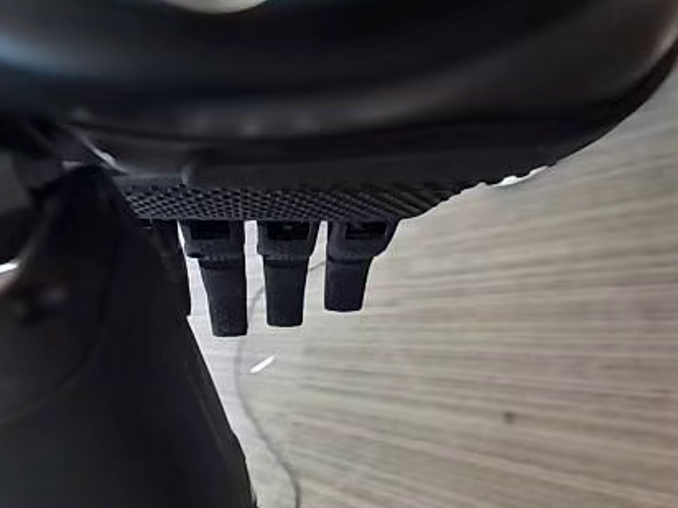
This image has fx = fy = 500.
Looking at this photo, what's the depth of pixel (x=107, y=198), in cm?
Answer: It's 6 centimetres away.
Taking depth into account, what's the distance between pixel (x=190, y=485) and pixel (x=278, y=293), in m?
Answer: Somewhere around 0.12 metres.
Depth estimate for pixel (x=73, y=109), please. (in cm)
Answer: Pixel (x=73, y=109) sits about 5 centimetres away.
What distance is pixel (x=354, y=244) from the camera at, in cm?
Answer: That's 16 centimetres.
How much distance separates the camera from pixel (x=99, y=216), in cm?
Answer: 6 centimetres.
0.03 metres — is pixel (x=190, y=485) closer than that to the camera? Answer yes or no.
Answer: no
